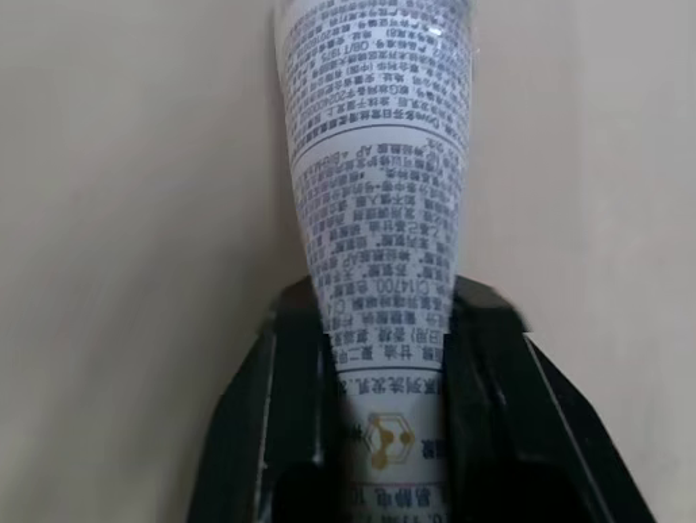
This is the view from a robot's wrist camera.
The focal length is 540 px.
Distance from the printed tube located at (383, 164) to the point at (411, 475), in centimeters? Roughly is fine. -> That's roughly 4 centimetres.
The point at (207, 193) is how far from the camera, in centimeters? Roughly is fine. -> About 12 centimetres from the camera.
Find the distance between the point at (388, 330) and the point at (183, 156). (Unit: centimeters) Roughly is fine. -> Estimated: 8 centimetres.
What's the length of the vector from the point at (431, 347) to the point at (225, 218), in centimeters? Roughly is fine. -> They're about 6 centimetres apart.
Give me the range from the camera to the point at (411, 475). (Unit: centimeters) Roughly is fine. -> 7 centimetres from the camera.
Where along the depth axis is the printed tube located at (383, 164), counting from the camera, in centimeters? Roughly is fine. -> Approximately 7 centimetres.
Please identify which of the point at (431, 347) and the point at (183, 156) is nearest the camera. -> Closer: the point at (431, 347)
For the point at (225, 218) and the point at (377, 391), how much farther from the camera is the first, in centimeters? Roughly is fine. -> It's 5 centimetres deeper.
